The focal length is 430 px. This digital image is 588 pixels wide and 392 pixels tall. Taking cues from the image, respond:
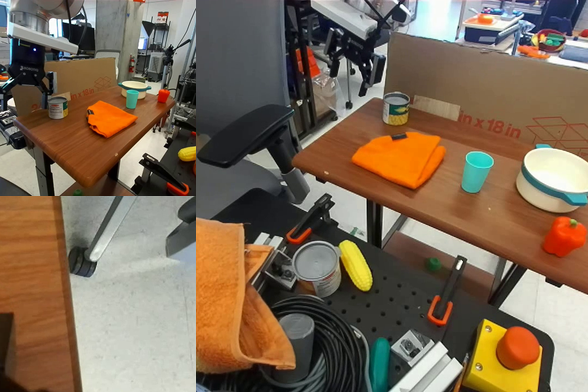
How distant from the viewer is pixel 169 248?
0.57 metres

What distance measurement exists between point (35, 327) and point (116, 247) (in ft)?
2.74

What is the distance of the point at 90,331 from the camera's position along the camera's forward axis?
1072 millimetres

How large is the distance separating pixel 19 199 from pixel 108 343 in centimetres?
89.8

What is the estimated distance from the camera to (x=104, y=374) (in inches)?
43.66

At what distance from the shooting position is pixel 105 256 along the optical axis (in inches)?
41.24

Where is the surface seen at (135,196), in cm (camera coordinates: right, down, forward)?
(7.6, -20.1, 90.5)

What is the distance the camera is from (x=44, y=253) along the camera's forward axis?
0.23 metres

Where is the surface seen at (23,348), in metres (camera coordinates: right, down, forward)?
(-0.040, 0.029, 0.231)

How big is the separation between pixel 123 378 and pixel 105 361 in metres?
0.07

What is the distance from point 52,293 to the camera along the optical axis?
0.23 meters

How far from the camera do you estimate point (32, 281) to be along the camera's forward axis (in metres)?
0.23

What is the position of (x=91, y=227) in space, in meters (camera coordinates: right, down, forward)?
(-0.017, -0.158, 1.031)

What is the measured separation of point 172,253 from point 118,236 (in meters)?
0.49

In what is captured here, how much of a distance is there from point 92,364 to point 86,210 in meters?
0.38

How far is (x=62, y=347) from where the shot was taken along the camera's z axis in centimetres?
23.8

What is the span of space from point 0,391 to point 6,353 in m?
0.02

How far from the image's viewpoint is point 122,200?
897 mm
